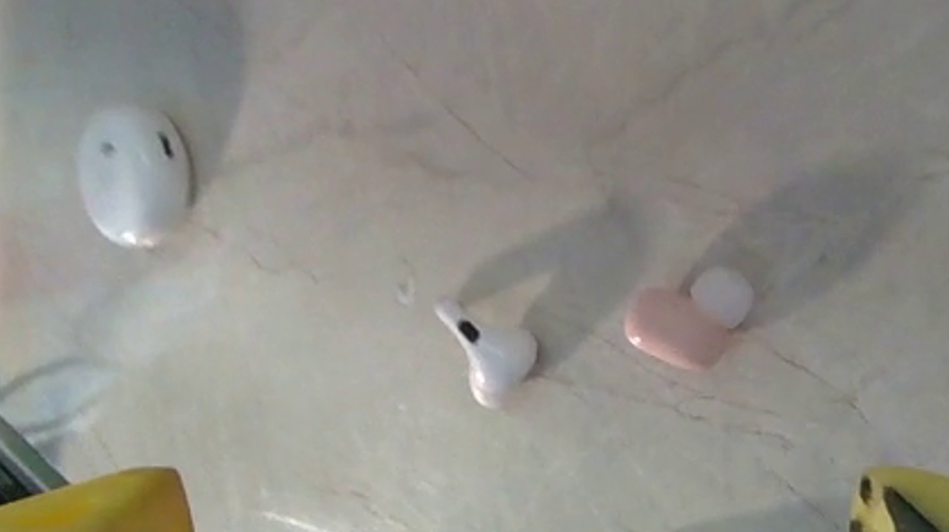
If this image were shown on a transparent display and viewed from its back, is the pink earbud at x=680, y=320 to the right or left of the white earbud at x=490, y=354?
left
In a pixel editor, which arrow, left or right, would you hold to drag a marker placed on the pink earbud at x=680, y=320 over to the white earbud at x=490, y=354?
left
